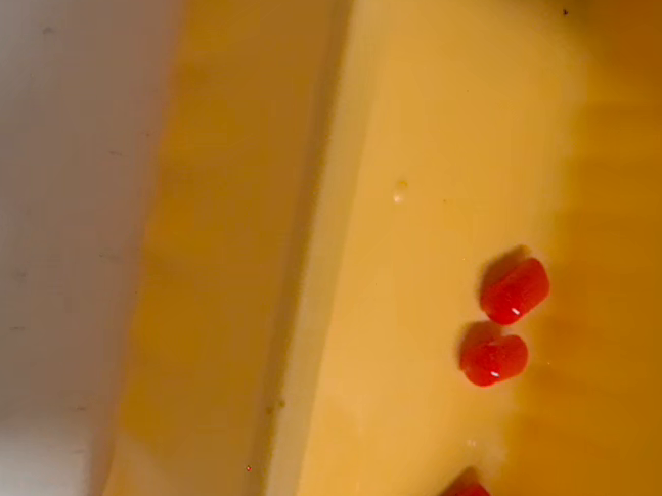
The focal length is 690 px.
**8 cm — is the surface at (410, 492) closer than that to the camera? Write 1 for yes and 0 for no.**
0

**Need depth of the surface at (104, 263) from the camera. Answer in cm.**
The distance between the lens and the surface at (104, 263) is 12.8 cm.

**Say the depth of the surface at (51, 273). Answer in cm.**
The camera depth at the surface at (51, 273) is 12.1 cm.

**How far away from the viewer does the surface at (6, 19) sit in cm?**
The distance from the camera to the surface at (6, 19) is 11.1 cm.

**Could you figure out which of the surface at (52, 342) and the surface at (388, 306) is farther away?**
Between the surface at (52, 342) and the surface at (388, 306), the more distant from the lens is the surface at (388, 306).

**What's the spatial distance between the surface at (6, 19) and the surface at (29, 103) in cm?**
The surface at (6, 19) and the surface at (29, 103) sit about 1.3 cm from each other.

